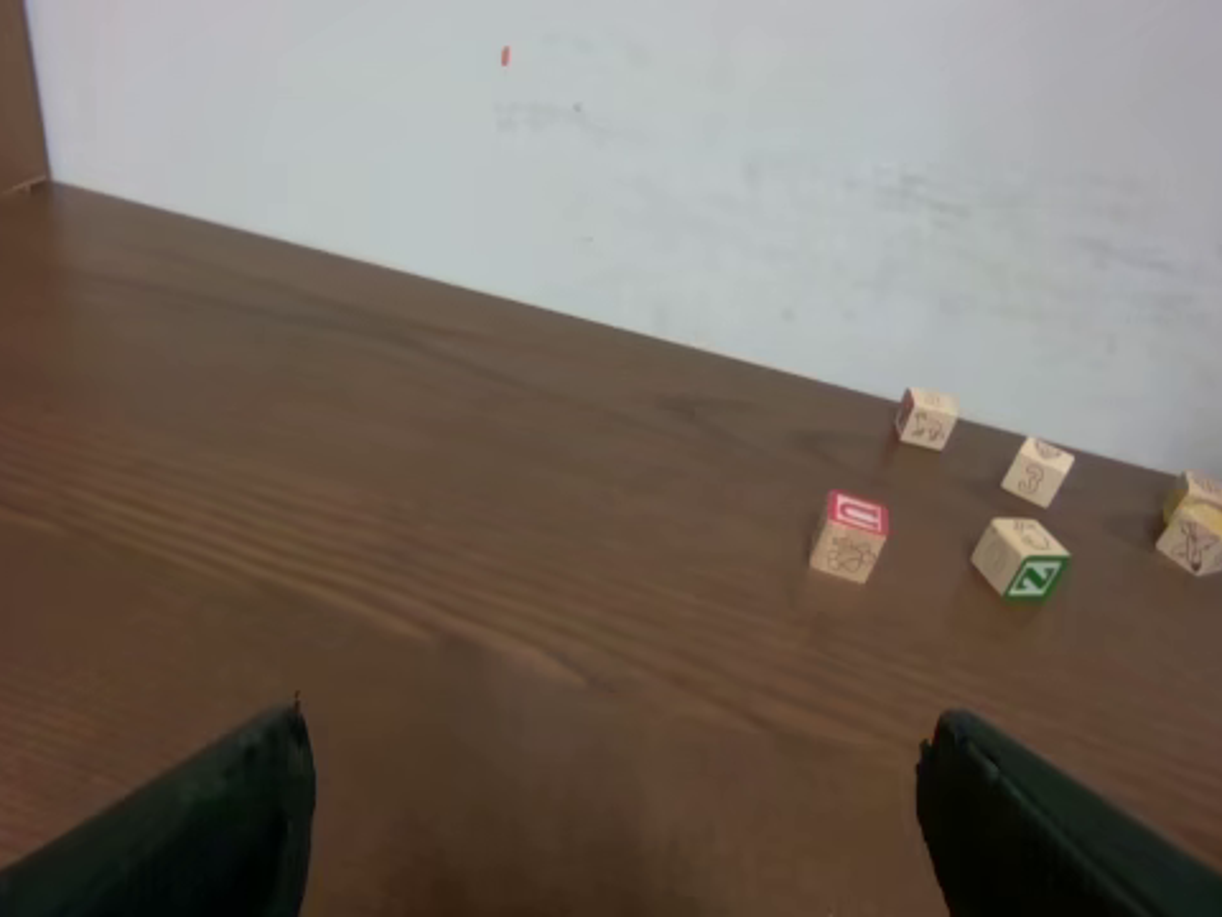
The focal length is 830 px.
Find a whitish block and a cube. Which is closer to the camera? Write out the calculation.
Whitish block: pixel (1205, 536), depth ≈ 47.8 cm
Cube: pixel (1017, 559), depth ≈ 42.0 cm
Comparison: 42.0 < 47.8
Closer: cube
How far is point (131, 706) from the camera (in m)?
0.28
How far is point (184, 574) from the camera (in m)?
0.33
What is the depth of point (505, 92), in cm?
55.5
